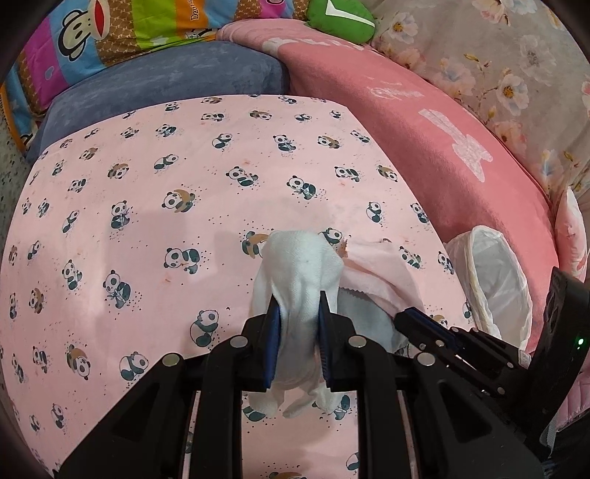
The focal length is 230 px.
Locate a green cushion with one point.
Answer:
[340,16]

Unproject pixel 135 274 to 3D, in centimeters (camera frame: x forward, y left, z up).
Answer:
(16.6, 15.1, -3.0)

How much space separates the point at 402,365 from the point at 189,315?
0.163 metres

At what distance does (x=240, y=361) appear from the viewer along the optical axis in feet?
0.229

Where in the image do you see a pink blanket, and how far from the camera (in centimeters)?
(423, 122), 37.7 centimeters

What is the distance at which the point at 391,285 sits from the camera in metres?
0.186

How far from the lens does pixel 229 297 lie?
0.182 metres

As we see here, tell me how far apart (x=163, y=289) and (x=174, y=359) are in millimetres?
127

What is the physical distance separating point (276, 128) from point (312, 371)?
312mm

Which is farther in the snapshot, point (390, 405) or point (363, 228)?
point (363, 228)

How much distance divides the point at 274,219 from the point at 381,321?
5.55 inches

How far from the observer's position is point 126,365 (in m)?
0.127

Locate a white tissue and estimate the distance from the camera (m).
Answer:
(298, 268), 0.106 m

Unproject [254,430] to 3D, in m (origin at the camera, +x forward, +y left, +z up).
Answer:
(0.132, 0.036, -0.151)

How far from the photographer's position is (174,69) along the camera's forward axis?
397mm

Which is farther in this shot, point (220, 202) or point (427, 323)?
point (220, 202)

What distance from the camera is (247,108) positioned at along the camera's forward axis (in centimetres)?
31.9

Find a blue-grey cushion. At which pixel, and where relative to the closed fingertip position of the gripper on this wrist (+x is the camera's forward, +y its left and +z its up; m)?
[173, 81], offset (0.234, 0.294, 0.406)

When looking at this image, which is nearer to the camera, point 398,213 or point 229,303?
point 229,303

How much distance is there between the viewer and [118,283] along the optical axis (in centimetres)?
15.7

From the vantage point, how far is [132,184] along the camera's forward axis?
8.11 inches
